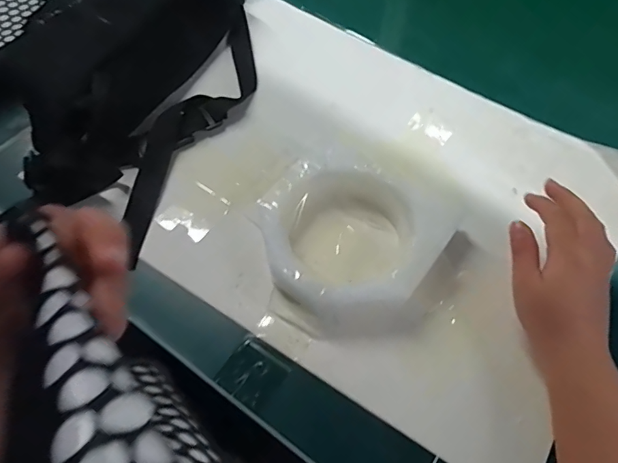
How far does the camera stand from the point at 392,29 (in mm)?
1008

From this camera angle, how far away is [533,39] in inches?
36.10

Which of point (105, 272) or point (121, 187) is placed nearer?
point (105, 272)

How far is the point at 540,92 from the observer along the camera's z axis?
960mm

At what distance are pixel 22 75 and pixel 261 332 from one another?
13.85 inches

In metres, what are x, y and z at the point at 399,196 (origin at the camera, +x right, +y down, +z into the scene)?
(0.077, -0.030, 0.378)

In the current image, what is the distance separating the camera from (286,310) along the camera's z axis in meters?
0.358

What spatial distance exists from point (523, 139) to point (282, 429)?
36.6 centimetres

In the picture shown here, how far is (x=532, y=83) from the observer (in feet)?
3.152

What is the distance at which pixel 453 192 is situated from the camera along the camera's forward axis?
16.58 inches

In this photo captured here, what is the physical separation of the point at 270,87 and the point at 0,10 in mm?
286

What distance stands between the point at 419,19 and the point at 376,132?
0.646 meters

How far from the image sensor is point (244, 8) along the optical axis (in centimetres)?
53.1

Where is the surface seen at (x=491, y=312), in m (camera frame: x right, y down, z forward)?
(0.150, 0.067, 0.362)

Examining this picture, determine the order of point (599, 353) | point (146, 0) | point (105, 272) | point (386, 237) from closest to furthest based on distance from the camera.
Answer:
point (105, 272) < point (599, 353) < point (386, 237) < point (146, 0)

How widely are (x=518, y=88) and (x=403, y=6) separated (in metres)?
0.314

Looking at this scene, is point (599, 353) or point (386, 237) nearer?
point (599, 353)

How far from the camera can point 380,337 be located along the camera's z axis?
0.361 meters

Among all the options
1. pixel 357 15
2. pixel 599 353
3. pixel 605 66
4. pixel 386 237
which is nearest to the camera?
pixel 599 353

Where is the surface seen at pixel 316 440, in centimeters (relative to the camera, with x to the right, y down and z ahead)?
(0.6, 15.3, 33.2)

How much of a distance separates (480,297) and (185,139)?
309 mm

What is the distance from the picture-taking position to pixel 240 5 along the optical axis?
524mm

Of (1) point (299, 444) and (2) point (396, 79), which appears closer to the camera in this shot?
(1) point (299, 444)
